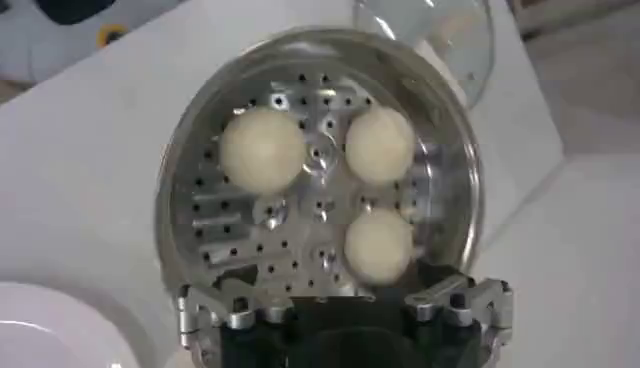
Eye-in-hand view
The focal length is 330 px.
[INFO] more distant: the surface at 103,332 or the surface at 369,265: The surface at 103,332.
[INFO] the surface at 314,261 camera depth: 13.4 inches.
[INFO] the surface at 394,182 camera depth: 14.7 inches.
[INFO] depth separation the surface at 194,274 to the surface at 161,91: 4.6 inches.
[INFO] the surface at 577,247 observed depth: 20.4 inches.
